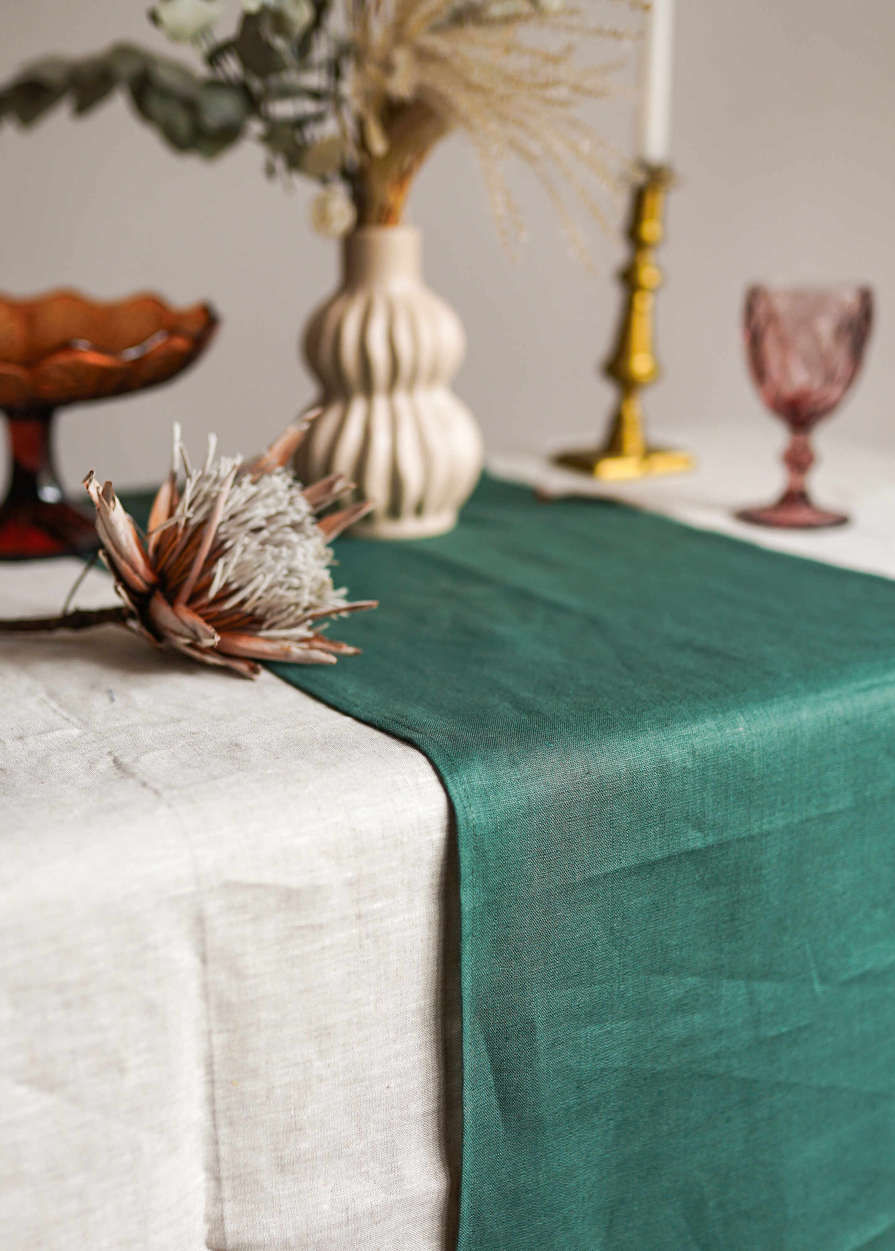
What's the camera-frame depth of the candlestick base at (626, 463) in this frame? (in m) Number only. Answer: 1.325
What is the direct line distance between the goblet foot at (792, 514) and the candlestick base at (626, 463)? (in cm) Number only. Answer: 17.2
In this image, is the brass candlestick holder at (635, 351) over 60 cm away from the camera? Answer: Yep.
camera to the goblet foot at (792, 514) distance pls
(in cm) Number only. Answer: 118.7
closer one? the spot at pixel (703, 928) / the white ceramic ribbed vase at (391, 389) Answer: spot at pixel (703, 928)
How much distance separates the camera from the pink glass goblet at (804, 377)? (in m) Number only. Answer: 1.180
